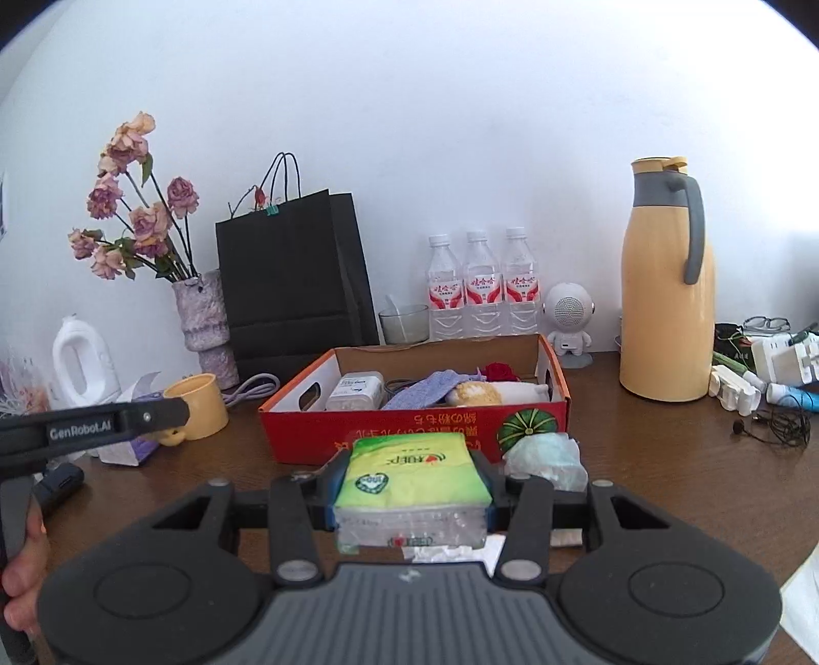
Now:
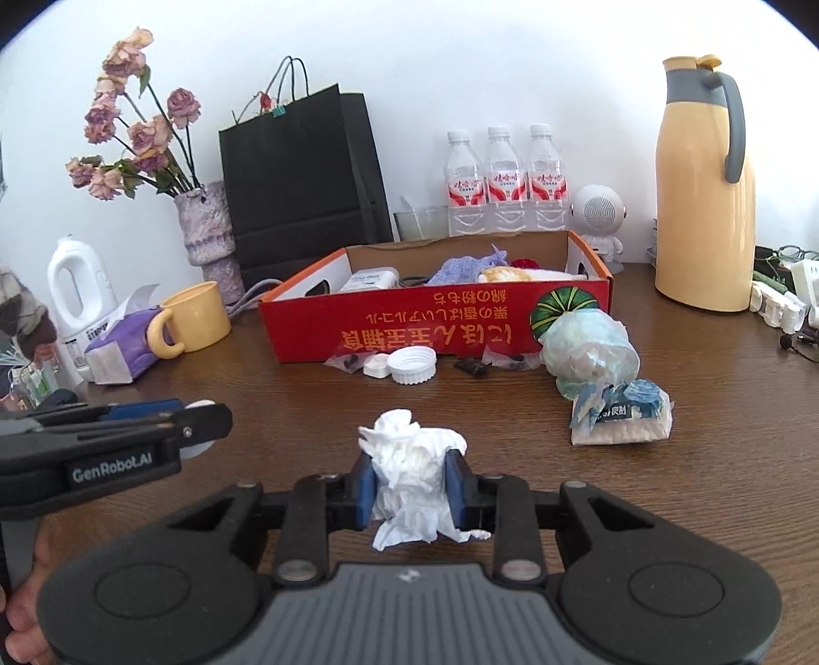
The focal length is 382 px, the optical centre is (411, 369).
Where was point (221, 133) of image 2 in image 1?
[218, 226]
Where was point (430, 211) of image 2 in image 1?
[412, 313]
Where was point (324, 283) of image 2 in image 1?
[315, 385]
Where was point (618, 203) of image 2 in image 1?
[586, 301]
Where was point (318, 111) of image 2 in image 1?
[309, 213]
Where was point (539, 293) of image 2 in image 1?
[505, 414]
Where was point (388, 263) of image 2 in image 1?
[374, 367]
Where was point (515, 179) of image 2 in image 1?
[490, 283]
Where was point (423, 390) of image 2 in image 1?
hidden
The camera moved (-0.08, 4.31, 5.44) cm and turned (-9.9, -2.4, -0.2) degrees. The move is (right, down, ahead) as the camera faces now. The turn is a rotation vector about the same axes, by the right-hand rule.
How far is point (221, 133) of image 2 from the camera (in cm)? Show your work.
Same point in image 1: (218, 226)
Lens distortion: too large to triangulate
Estimated depth ~ 50.7 cm
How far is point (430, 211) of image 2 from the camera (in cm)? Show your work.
Same point in image 1: (412, 313)
Lens distortion: too large to triangulate
Estimated depth ~ 57.9 cm
